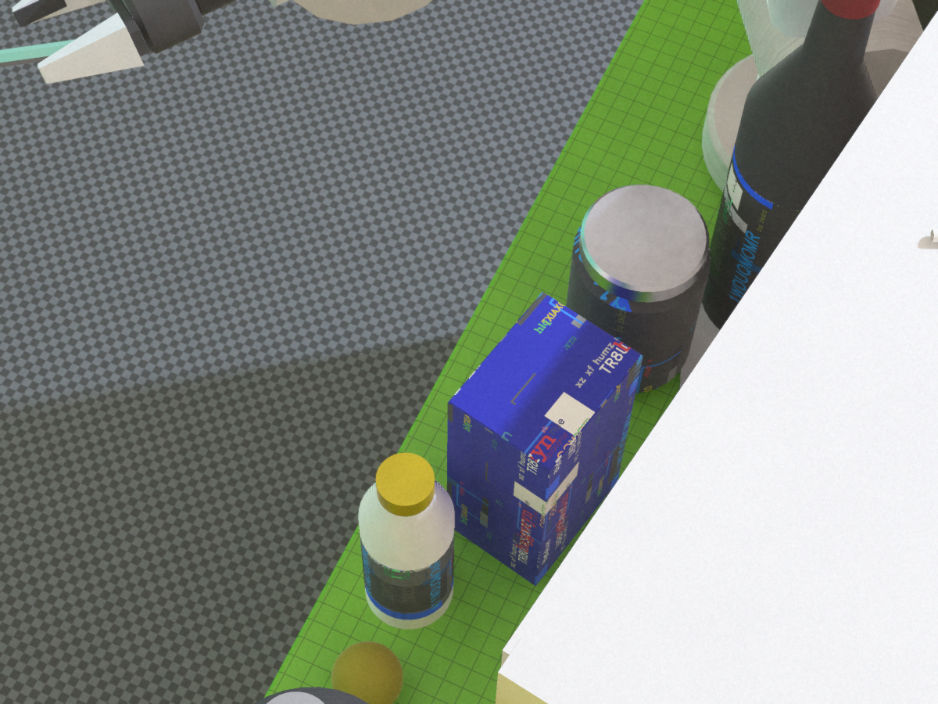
Q1. Tell me how far into the scene the bottle at (x=407, y=543) sits, measured from the camera.
A1. The bottle at (x=407, y=543) sits about 922 mm away.

Q2. what is distance of the ball at (x=368, y=673) to the camera
A2. Looks like 962 mm.

Q3. The jar at (x=642, y=274) is how far from the camera?
A3. 991 mm from the camera.

Q4. What is the depth value of the box at (x=539, y=436)?
A4. About 906 mm.

Q5. What's the distance from my viewpoint to the surface at (x=623, y=455)?
A5. I'd say 1074 mm.

Q6. How far apart are the box at (x=539, y=436) and the ball at (x=368, y=673) in real space, point to point?
A6. I get 169 mm.

Q7. distance camera the surface at (x=170, y=55)
A7. 2109 mm from the camera.

